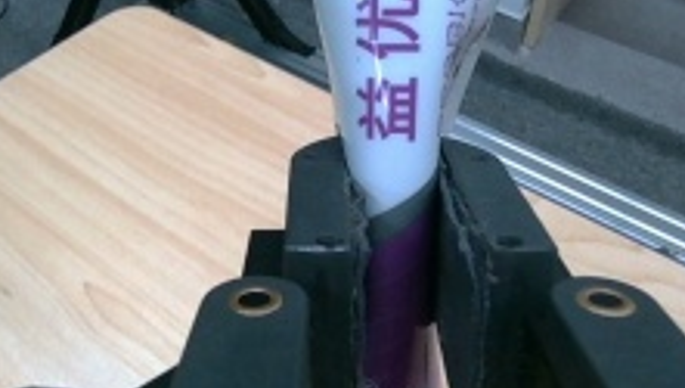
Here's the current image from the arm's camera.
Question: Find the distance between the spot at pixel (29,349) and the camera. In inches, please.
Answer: The depth is 11.7 inches.

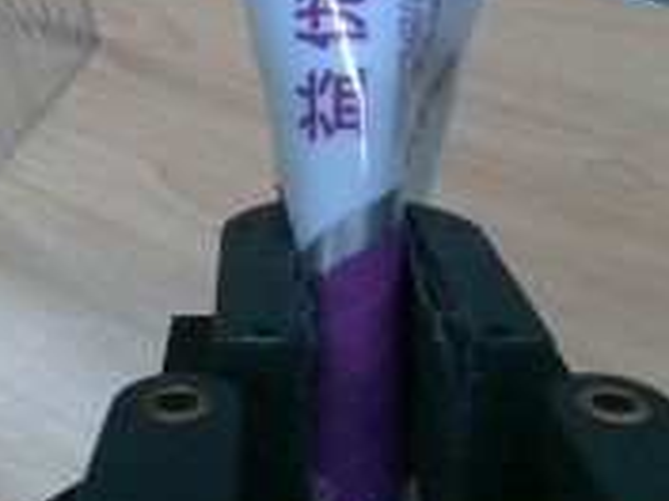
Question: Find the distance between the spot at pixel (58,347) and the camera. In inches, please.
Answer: The depth is 8.9 inches.

